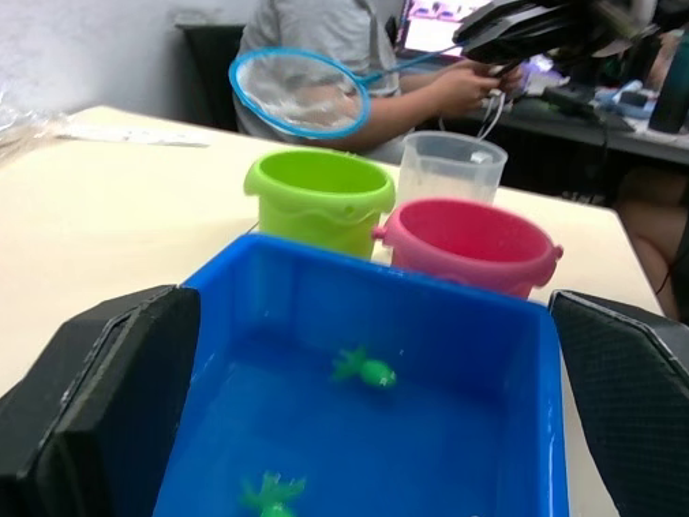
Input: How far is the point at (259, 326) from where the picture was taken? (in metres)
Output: The distance between the lens and the point at (259, 326) is 0.329 meters.
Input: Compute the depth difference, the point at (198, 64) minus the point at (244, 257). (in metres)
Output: The depth gap between the point at (244, 257) and the farther point at (198, 64) is 0.605 meters.
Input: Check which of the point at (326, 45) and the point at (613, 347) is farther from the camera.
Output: Of the point at (326, 45) and the point at (613, 347), the camera is farther from the point at (326, 45).
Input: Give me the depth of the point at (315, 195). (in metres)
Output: The distance from the camera to the point at (315, 195) comes out to 0.358 meters.
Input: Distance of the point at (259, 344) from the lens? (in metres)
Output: From where the picture was taken, the point at (259, 344) is about 0.329 meters away.
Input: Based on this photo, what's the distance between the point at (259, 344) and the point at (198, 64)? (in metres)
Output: Taking depth into account, the point at (259, 344) and the point at (198, 64) are 0.718 meters apart.
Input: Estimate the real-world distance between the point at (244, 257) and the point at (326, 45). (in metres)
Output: Measured in 3D, the distance from the point at (244, 257) to the point at (326, 45) is 0.669 meters.
